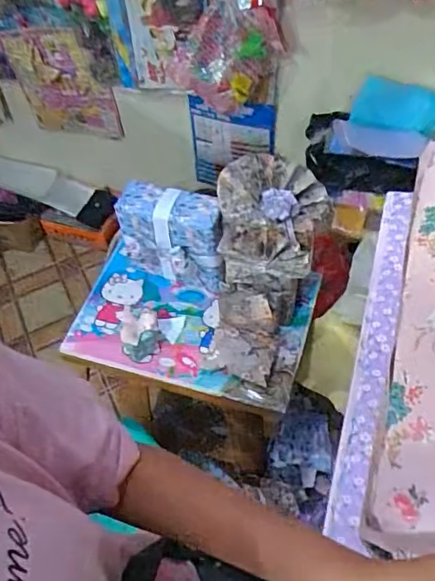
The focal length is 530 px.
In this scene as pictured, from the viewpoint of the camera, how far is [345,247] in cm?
131.5

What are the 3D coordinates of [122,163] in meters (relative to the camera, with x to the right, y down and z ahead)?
(-0.296, -0.395, 1.638)

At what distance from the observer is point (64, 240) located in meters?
1.77

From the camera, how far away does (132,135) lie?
1.51 m

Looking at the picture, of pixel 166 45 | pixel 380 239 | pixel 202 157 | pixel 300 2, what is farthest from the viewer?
pixel 202 157

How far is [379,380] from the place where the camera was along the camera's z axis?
52.6cm

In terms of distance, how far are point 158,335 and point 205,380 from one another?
136 mm

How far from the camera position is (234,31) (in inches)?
44.66

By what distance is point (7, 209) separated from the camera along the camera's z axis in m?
1.78

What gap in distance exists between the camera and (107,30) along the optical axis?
1209 mm

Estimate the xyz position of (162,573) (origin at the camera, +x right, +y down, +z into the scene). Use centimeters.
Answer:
(-4.9, 25.3, 47.5)

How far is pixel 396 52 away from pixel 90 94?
794 mm

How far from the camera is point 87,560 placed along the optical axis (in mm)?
311

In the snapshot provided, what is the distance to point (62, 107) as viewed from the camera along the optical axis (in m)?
1.51

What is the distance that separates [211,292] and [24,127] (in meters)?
0.91

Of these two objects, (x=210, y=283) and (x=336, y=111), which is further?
(x=336, y=111)

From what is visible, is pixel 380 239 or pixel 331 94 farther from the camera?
pixel 331 94

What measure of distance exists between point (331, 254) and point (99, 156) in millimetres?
797

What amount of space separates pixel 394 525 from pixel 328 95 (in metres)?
1.09

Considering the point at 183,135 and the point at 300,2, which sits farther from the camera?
the point at 183,135

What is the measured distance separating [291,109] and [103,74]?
485 mm

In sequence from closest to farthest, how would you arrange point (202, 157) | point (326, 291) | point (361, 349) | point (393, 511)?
point (393, 511) → point (361, 349) → point (326, 291) → point (202, 157)

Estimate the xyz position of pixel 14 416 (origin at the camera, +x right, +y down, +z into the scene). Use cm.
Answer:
(-11.8, 7.3, 30.9)
